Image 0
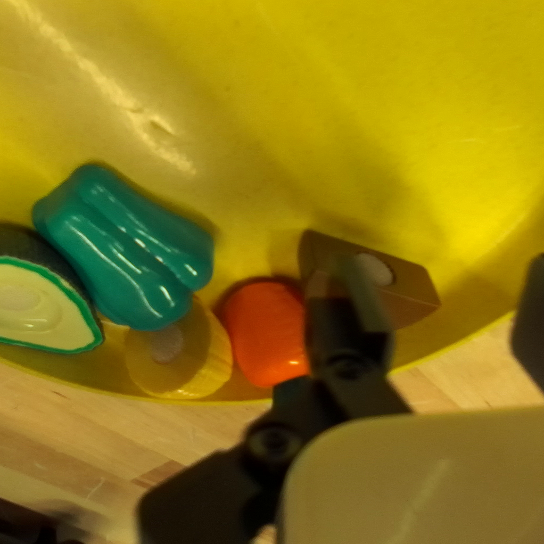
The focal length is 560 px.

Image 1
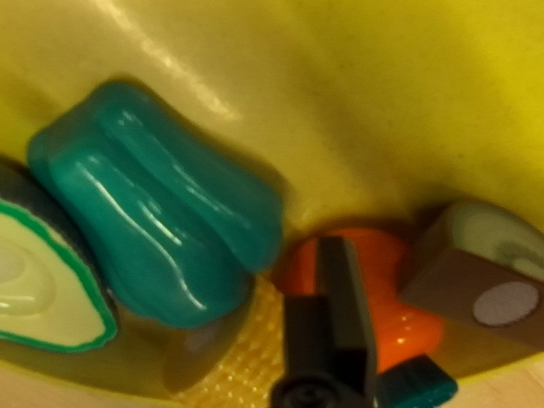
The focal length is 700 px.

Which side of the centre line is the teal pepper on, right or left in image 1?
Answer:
left
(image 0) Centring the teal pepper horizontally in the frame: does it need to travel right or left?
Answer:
right
